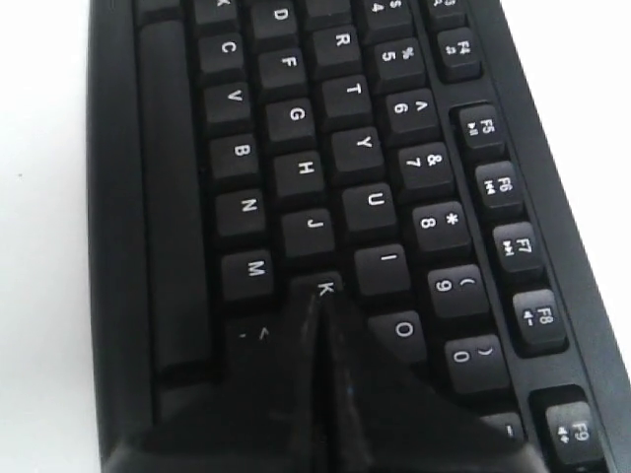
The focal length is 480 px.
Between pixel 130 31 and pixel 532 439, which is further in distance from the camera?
pixel 130 31

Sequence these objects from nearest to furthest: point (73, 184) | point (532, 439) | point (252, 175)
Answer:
point (532, 439) → point (252, 175) → point (73, 184)

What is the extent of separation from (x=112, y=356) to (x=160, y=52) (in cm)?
9.8

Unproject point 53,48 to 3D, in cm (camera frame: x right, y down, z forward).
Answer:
(-10.0, -6.5, 18.8)

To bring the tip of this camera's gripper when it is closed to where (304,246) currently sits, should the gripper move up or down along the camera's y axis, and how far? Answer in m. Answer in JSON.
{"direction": "up", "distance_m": 0.025}

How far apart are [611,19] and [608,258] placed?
0.09m

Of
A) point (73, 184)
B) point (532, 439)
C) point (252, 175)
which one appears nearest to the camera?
point (532, 439)

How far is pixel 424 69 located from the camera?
0.15 meters

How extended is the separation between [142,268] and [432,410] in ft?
0.34

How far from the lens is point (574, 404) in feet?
0.41

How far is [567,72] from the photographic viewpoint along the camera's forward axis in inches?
6.86

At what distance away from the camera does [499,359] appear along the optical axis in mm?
129

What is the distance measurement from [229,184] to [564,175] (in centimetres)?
11.0

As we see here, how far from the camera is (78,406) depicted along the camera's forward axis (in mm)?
148

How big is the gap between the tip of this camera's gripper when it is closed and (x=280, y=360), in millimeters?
40

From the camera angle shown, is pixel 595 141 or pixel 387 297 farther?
pixel 595 141

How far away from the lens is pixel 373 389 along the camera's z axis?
0.237ft

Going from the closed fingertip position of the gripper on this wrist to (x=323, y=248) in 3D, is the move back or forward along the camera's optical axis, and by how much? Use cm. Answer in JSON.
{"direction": "forward", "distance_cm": 1.9}

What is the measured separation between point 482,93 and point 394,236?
0.183 feet

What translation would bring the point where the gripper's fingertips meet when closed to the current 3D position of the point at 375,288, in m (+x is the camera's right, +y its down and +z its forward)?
(0.015, -0.014, 0.015)

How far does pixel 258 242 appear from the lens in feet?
0.47

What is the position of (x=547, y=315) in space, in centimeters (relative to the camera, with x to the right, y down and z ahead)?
(6.2, 2.6, 13.1)

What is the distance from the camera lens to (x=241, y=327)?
134 millimetres

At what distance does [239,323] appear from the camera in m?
0.14

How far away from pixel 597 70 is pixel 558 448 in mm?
128

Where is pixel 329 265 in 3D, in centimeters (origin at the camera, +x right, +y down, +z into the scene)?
(0.4, 1.4, 13.9)
